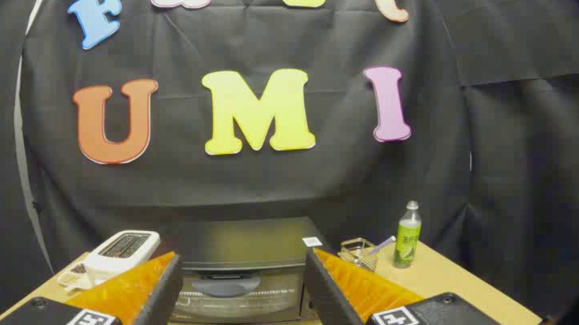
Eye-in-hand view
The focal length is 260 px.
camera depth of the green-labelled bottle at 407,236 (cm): 60
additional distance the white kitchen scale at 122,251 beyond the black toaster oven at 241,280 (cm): 7
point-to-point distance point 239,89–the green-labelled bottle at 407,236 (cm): 71
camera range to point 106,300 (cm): 8
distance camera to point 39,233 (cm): 61
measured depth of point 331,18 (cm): 92
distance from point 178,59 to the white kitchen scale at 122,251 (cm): 72
